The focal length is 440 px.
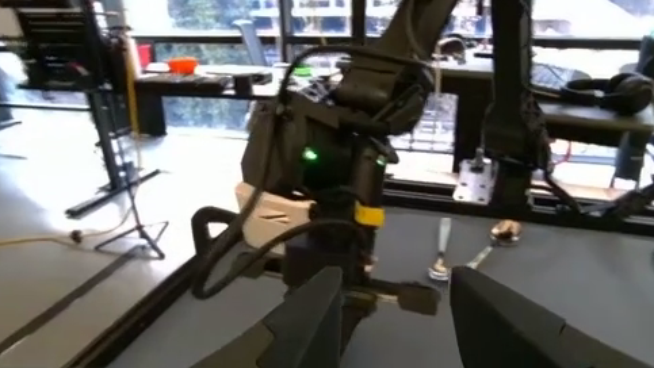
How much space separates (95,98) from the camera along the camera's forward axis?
271.3 centimetres

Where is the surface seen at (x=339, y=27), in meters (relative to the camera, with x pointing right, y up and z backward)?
(0.093, 1.104, -3.163)

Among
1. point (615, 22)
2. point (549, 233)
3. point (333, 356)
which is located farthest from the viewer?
point (615, 22)

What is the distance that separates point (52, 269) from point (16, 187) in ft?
4.267

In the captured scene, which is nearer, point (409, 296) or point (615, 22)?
point (409, 296)

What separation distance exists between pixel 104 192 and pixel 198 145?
95.4 cm

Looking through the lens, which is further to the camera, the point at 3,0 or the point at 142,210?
the point at 142,210

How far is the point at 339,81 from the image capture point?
0.386 meters

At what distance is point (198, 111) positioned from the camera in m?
3.548

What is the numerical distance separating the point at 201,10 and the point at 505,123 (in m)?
3.188

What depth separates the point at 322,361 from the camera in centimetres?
7.5

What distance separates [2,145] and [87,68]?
2189mm

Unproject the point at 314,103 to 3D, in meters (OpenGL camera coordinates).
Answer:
(-0.008, 0.060, -0.333)

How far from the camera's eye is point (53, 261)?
223.0 cm

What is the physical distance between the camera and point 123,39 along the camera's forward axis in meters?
2.144

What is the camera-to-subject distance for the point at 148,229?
8.181 ft

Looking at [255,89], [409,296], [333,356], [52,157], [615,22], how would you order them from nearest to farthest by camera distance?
[333,356], [409,296], [255,89], [615,22], [52,157]

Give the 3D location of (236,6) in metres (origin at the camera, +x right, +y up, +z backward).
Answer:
(-0.644, 1.276, -3.259)

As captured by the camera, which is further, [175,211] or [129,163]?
[129,163]

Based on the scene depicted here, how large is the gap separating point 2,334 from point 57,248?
657 mm

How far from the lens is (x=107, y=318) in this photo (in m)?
1.803

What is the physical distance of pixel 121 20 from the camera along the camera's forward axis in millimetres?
2184

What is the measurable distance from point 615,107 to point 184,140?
136.78 inches
